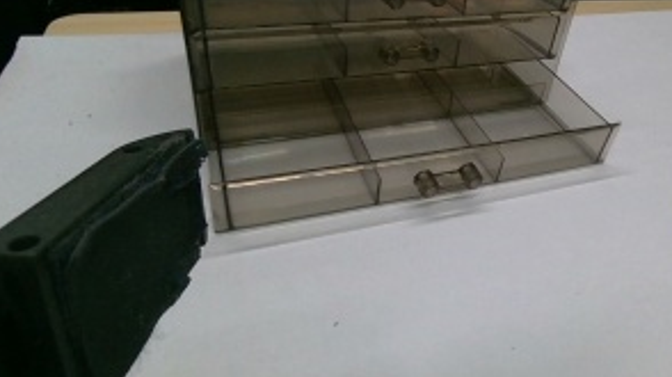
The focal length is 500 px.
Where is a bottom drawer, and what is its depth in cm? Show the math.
Pixel: (332, 145)
Edges: (211, 161), (602, 118)
Size in pixels = sqrt((602 - 211)^2 + (161 - 118)^2) = 393 px
Real size: about 22.8 cm
Distance = focal length * real size / size in pixels = 500 * 22.8 / 393 = 29.0 cm
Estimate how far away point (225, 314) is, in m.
0.196
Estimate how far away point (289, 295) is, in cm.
20.7
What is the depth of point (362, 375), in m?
0.182
